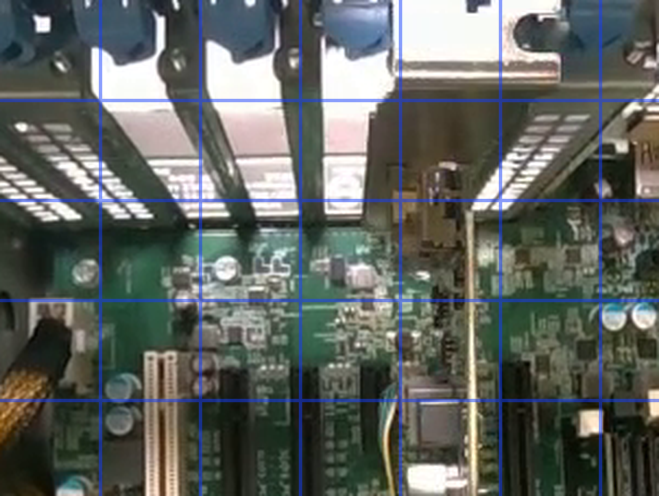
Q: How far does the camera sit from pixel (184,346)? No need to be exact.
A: 25 centimeters
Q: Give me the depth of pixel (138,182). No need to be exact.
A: 22 centimeters
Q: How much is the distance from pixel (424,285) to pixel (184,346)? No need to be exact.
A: 7 centimeters
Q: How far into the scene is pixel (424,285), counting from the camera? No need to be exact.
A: 26 centimeters
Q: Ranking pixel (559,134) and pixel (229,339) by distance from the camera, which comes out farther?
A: pixel (229,339)
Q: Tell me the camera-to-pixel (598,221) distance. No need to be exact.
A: 26 centimeters
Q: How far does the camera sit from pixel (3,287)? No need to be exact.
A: 24 centimeters
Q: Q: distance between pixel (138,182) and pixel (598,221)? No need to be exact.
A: 14 centimeters
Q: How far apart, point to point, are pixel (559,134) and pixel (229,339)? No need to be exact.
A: 12 centimeters
